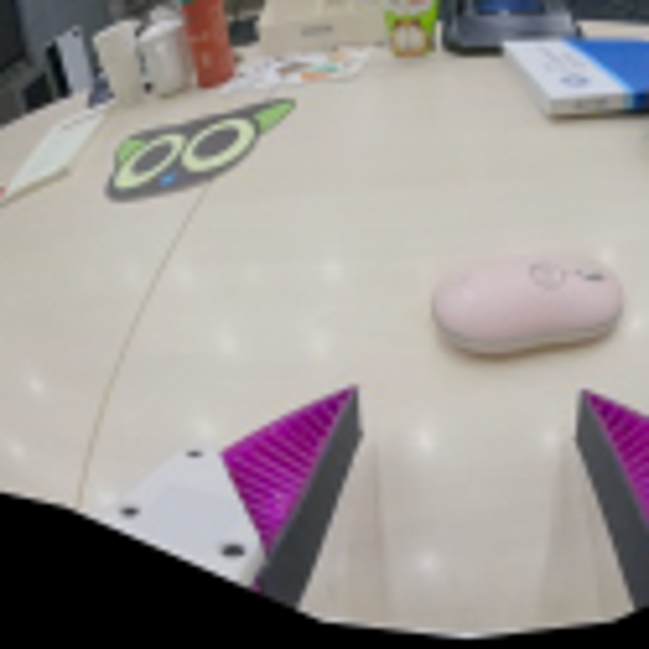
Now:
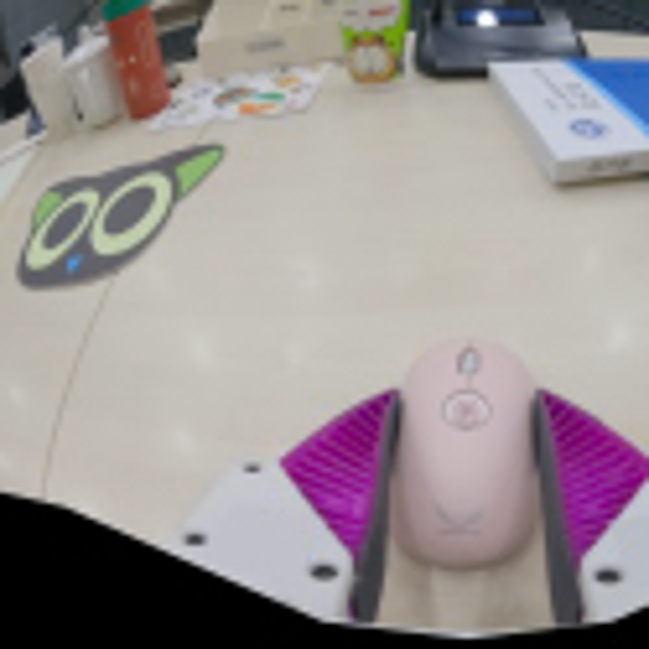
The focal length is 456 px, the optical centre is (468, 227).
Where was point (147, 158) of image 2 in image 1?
[225, 110]
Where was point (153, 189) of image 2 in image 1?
[236, 128]
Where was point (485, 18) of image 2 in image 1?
[500, 9]
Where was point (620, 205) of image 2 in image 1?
[598, 131]
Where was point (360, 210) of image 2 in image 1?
[408, 134]
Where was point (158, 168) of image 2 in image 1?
[238, 115]
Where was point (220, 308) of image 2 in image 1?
[307, 191]
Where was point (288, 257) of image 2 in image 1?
[356, 160]
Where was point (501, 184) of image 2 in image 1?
[510, 119]
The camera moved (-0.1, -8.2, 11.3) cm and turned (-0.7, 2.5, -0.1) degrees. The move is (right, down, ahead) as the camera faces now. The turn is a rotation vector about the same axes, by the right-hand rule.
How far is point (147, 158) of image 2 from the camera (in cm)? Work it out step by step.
Match in image 1: (225, 110)
Lens distortion: too large to triangulate
Depth by eye ≈ 37.1 cm
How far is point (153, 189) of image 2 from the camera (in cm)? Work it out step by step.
Match in image 1: (236, 128)
Lens distortion: too large to triangulate
Depth by eye ≈ 32.8 cm
